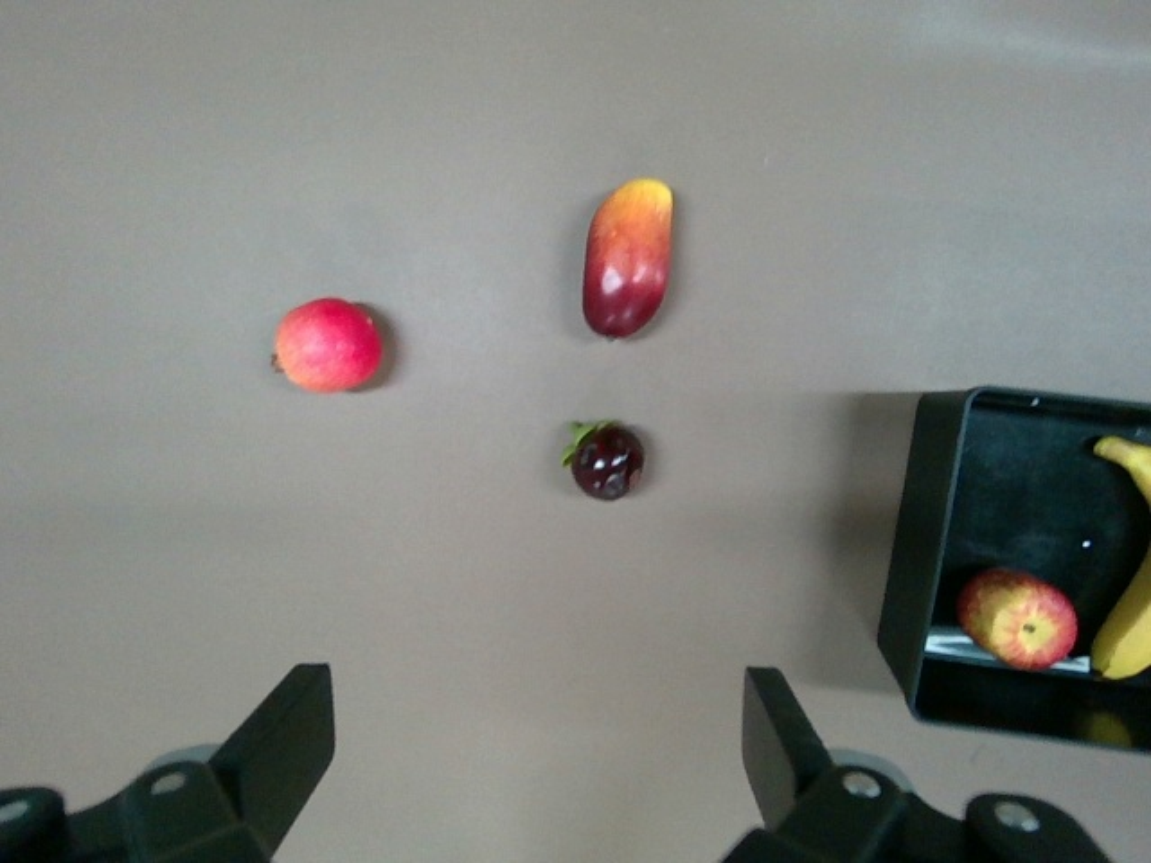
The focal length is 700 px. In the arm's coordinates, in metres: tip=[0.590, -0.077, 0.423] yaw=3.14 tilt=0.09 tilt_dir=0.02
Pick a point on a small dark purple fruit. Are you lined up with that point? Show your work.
Small dark purple fruit: at (605, 450)
Going straight down, the gripper lands at: (611, 476)
Gap right in the picture ≈ -0.004 m
Gap up in the picture ≈ 0.020 m
Picture right, in the arm's axes = (cos(yaw), sin(yaw)) = (cos(3.14), sin(3.14)) = (-1.000, 0.002)
Picture up, in the arm's axes = (-sin(yaw), cos(yaw)) = (-0.002, -1.000)
Move = gap right × picture right + gap up × picture up = -0.004 × (-1.000, 0.002) + 0.020 × (-0.002, -1.000) = (0.004, -0.020) m
Target = tip + move = (0.590, -0.077) + (0.004, -0.020) = (0.594, -0.097) m
Length of the move = √(0.004² + (-0.020)²) = 0.02040 m
Lined up (within 0.02 m)? 0.02040 ≥ 0.02, so no
